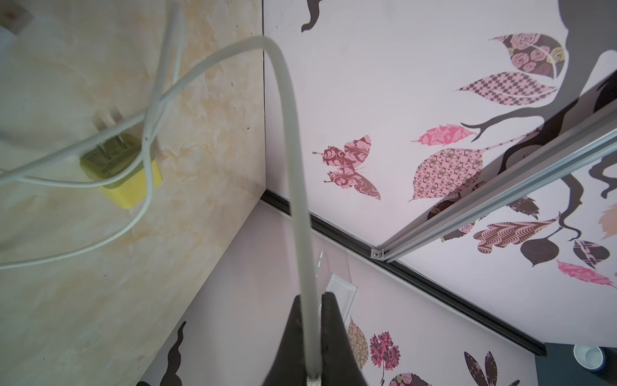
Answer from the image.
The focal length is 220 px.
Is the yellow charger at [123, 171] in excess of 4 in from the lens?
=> Yes.
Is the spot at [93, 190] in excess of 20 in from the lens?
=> No.
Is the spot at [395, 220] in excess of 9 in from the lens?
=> Yes.
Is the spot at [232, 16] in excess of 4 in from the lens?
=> Yes.
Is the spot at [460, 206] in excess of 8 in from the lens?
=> Yes.
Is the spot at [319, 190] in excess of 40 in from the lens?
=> No.
